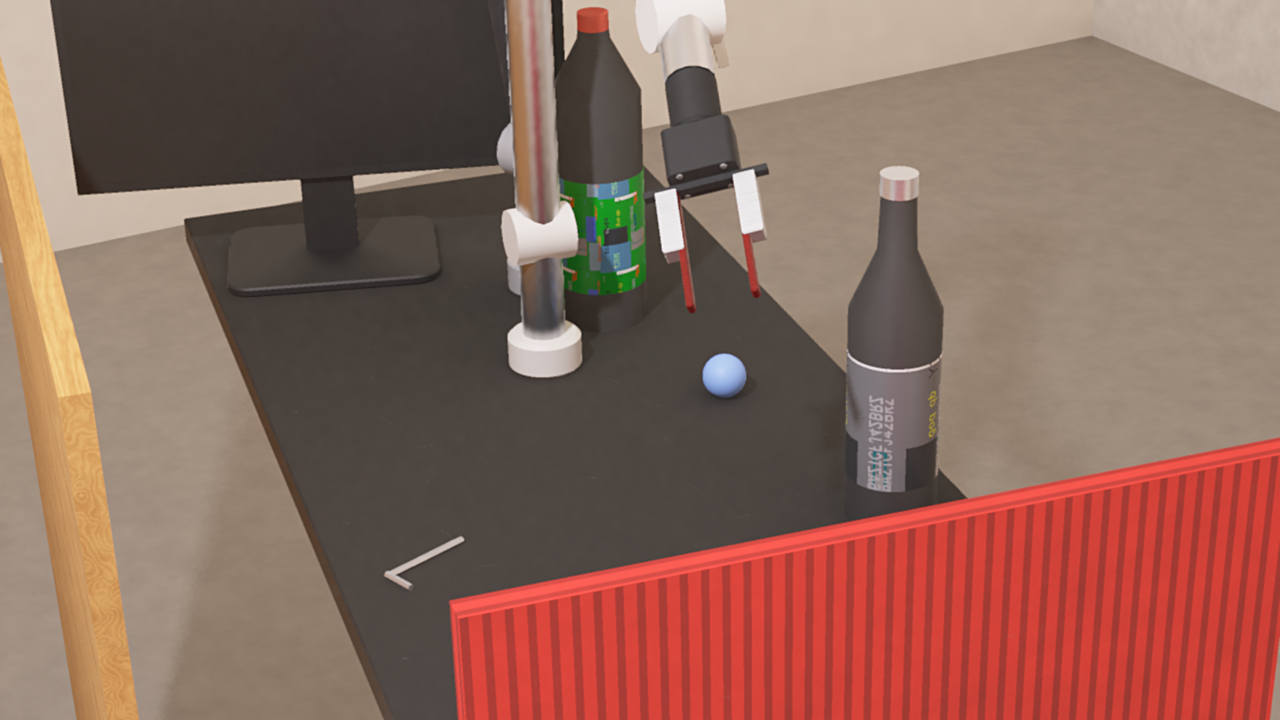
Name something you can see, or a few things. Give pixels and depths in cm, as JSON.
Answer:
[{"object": "hex key", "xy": [418, 561], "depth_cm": 180.9}, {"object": "bottle", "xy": [893, 366], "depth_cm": 177.0}]

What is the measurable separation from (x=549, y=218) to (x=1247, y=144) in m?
3.56

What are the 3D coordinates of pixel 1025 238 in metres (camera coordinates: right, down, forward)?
(0.821, -0.259, 4.785)

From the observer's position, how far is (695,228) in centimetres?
243.3

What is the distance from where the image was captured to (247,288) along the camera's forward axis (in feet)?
7.52

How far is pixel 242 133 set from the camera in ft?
7.56

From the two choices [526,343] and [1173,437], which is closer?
[526,343]

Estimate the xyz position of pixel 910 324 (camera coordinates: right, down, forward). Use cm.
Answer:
(21.1, -2.8, 175.5)

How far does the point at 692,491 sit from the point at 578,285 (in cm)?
34.8

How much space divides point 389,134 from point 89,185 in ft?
1.02

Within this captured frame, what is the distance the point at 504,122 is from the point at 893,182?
70.4cm

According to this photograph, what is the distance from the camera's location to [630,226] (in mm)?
2165

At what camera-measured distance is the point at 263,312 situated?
2263 mm

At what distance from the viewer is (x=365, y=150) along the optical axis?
2.33 m

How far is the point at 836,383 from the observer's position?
6.848ft

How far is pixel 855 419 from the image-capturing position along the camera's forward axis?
5.938ft

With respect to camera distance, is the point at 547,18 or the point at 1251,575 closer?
the point at 1251,575
